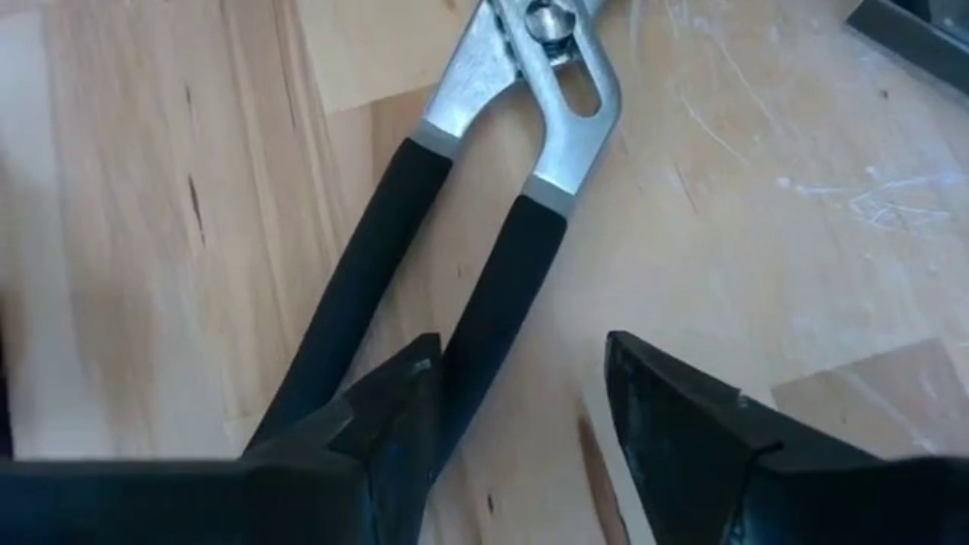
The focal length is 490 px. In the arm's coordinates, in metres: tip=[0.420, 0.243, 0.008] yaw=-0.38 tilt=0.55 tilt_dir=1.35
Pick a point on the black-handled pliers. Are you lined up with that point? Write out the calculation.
Black-handled pliers: at (515, 270)
Where the gripper would land: (530, 356)
Error right in the picture ~ -0.002 m
Error up in the picture ~ 0.019 m
Picture right, in the arm's axes = (cos(yaw), sin(yaw)) = (cos(-0.38), sin(-0.38)) = (0.929, -0.371)
Picture up, in the arm's axes = (-sin(yaw), cos(yaw)) = (0.371, 0.929)
Move = error right * picture right + error up * picture up = -0.002 * (0.929, -0.371) + 0.019 * (0.371, 0.929) = (0.005, 0.018) m
New position = tip + move = (0.420, 0.243) + (0.005, 0.018) = (0.425, 0.261) m
Length of the move = sqrt(0.005**2 + 0.018**2) = 0.019 m
Lined up (within 0.02 m)? 0.019 < 0.02, so yes
